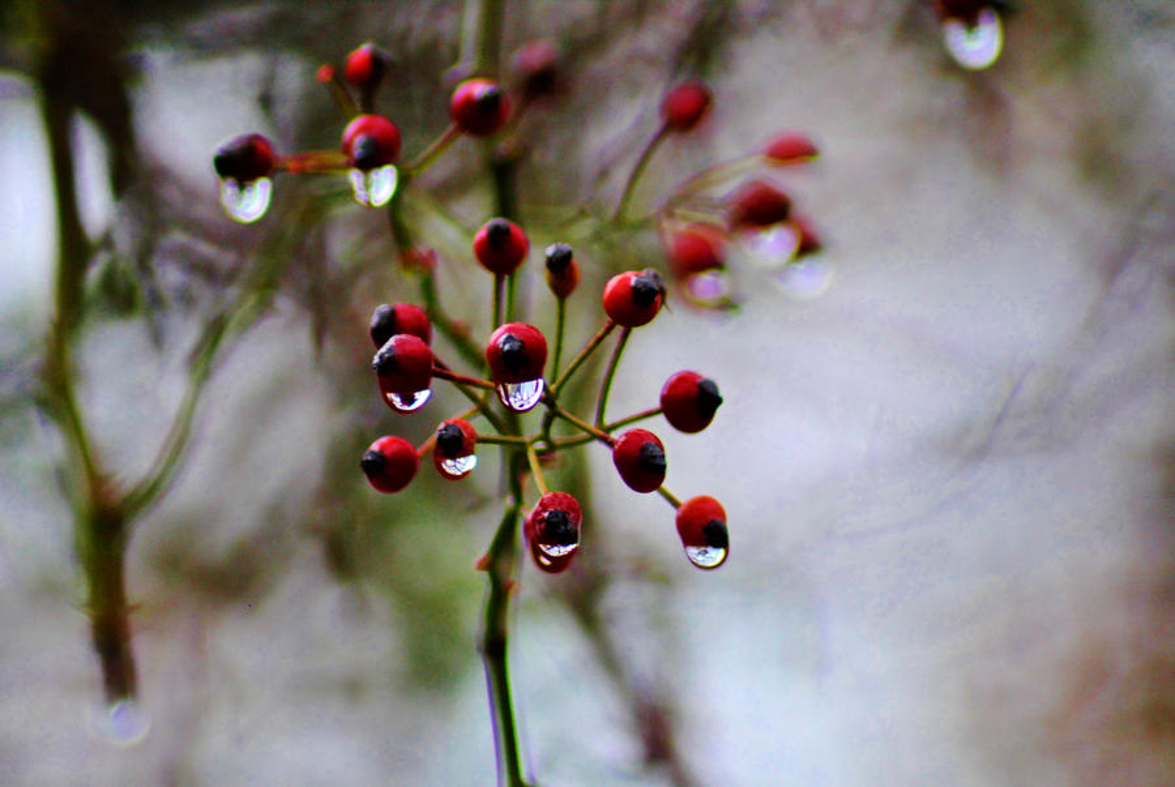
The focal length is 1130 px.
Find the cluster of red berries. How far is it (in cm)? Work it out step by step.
Location: (530, 390)
Edges: (371, 320), (723, 510)
Span in pixels = √((723 - 371)² + (510 - 320)²) = 400 px
Actual span ≈ 4.5 cm
Distance = focal length × actual span / span in pixels = 1130 × 4.5 / 400 = 12.7 cm
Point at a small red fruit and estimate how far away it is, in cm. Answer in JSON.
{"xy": [554, 531], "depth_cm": 12.3}
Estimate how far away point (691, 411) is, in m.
0.133
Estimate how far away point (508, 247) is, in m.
0.138
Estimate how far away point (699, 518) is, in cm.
13.5
